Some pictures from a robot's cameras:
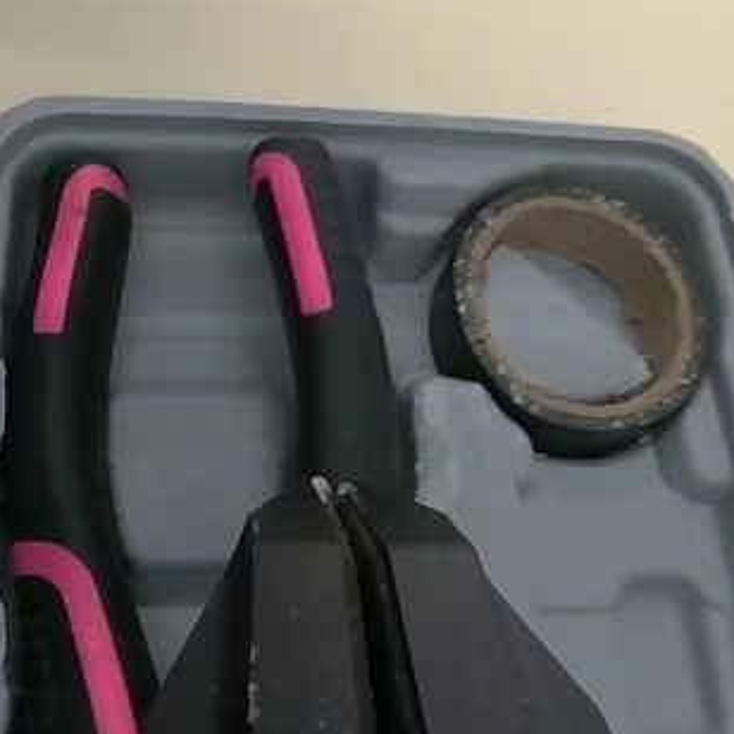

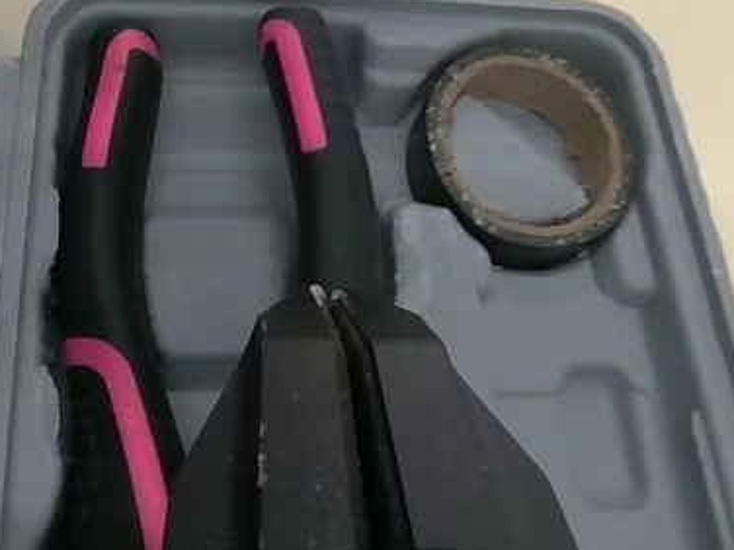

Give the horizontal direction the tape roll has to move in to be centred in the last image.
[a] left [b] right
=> [a] left
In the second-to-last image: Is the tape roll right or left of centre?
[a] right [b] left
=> [a] right
